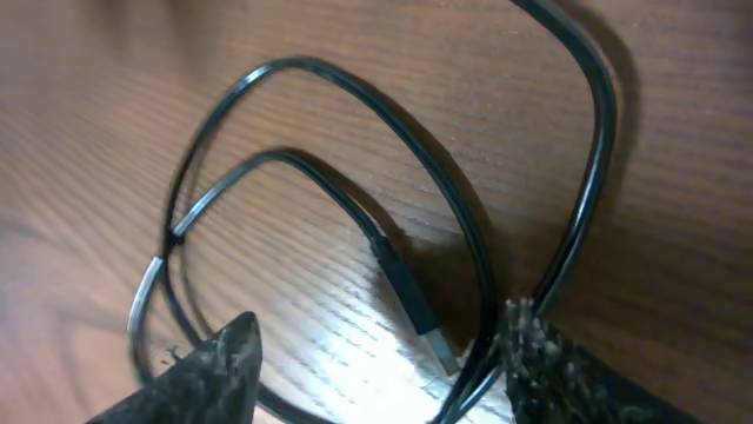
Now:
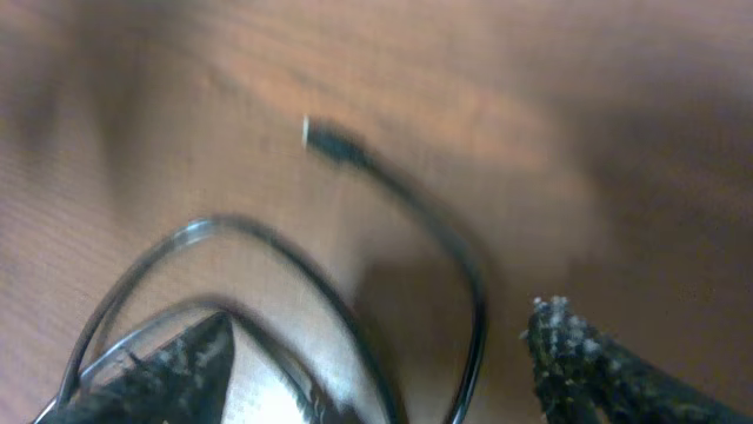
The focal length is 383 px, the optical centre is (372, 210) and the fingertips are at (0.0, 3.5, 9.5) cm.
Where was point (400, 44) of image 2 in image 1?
out of view
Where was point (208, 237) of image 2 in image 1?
[268, 87]
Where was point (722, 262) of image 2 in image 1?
out of view
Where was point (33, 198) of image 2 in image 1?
[117, 77]
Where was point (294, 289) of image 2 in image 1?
[364, 130]
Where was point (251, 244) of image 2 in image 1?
[313, 88]
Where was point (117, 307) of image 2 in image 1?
[194, 168]
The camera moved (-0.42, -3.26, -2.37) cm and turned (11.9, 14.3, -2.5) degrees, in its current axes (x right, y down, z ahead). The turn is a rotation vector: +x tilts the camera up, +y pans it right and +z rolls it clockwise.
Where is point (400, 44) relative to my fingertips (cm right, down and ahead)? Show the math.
Same point in image 1: out of view, so can't triangulate
Depth by eye ≈ 18.2 cm
Right of the camera = (x - centre x) · depth / focal length = (400 - 372) · 18.2 / 383 = 1.3 cm
Down from the camera = (y - centre y) · depth / focal length = (44 - 210) · 18.2 / 383 = -7.9 cm
From the fingertips = (right, down, depth) - fingertips = (1.3, -7.9, 18.2) - (0.0, 3.5, 9.5) = (1.3, -11.4, 8.7) cm
Would the fingertips close on that exact spot? no
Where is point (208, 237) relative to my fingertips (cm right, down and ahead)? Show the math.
Same point in image 1: (268, 87)
Lens distortion: small
With the camera's turn undone = (268, 87) rotated by (-11.9, -14.3, 2.5) degrees = (168, 156)
Disparity in y = 156 - 237 = -81 px
Pixels from centre = 156 - 210 = -54 px
Depth = (focal length · move down - pixels from centre · move ahead) / disparity = (383 · (-3.26) - (-54) · (-2.37)) / (-81) = (-1248.58 - 127.98) / (-81) = -1376.56 / (-81) = 17.0 cm
Right of the camera = (x - centre x) · depth / focal length = (208 - 372) · 17.0 / 383 = -7.3 cm
Down from the camera = (y - centre y) · depth / focal length = (237 - 210) · 17.0 / 383 = 1.2 cm
From the fingertips = (right, down, depth) - fingertips = (-7.3, 1.2, 17.0) - (0.0, 3.5, 9.5) = (-7.3, -2.3, 7.5) cm
Would the fingertips close on that exact spot? no
